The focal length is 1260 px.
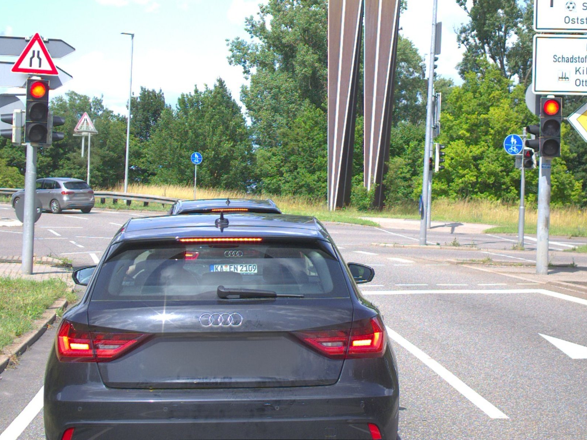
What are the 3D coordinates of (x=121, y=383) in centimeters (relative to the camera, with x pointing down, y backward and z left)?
(74, -575, 79)

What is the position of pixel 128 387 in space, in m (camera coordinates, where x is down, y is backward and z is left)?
(0.75, -5.68, 0.74)

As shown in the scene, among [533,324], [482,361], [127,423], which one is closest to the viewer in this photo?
[127,423]

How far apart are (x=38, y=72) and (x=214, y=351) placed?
17.0 metres

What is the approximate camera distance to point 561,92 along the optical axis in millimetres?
23498

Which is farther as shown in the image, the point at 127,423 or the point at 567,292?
the point at 567,292

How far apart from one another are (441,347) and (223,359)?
686cm

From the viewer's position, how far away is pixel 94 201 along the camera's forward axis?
5327cm

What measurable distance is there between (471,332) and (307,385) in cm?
831

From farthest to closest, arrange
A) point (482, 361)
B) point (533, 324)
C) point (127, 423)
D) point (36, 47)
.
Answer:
point (36, 47), point (533, 324), point (482, 361), point (127, 423)

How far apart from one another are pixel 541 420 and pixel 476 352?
3492 mm

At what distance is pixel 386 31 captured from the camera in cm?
6397

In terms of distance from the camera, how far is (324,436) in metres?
5.77

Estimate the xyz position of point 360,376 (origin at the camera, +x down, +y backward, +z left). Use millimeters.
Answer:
(717, -5791, -308)

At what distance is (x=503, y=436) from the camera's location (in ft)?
26.8

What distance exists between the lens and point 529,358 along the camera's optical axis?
11.9m

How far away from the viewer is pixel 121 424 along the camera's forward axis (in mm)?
5745

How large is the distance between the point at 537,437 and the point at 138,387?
10.8ft

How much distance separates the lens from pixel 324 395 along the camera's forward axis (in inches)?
226

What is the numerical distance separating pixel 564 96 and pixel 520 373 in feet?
45.7

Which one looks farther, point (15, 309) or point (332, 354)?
point (15, 309)

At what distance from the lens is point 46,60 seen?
72.6 feet

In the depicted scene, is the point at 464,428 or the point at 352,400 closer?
the point at 352,400
